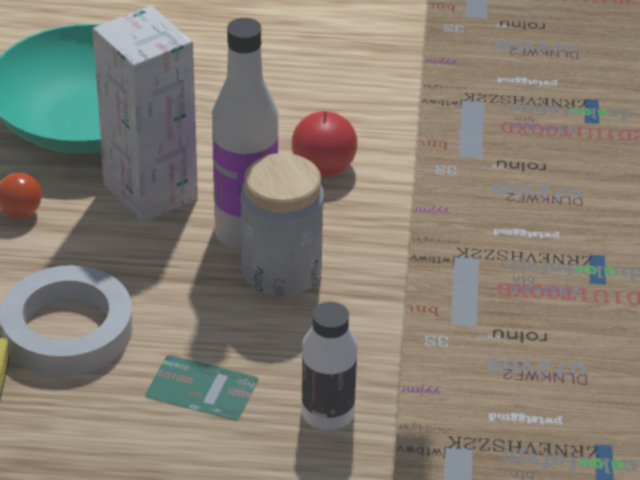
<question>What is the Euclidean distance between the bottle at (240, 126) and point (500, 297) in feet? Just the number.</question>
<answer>3.9</answer>
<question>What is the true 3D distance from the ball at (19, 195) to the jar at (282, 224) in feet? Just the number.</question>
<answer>0.9</answer>
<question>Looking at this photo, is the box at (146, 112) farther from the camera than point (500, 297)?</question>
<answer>no</answer>
